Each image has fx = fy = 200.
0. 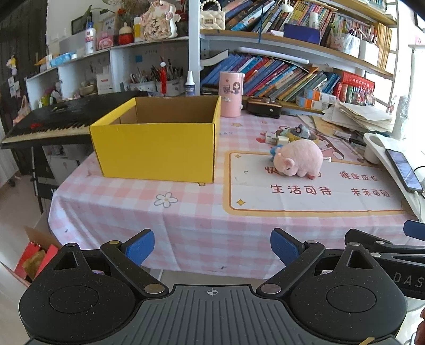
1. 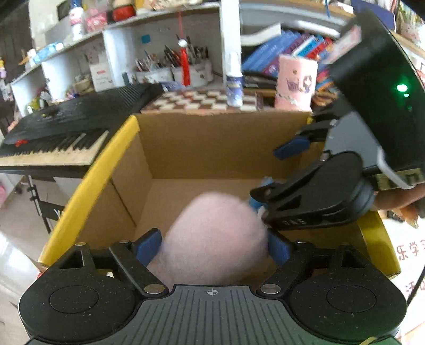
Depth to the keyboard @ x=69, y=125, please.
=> 46.4 cm
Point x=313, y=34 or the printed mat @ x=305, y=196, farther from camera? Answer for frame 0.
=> Point x=313, y=34
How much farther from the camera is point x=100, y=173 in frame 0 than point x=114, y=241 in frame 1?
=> 19.5 cm
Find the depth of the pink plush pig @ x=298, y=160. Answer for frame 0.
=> 35.6 cm
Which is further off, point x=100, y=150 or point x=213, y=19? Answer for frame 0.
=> Point x=213, y=19
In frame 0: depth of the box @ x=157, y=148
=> 32.0 cm
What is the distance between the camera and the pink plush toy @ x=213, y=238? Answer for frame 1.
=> 11.5 cm
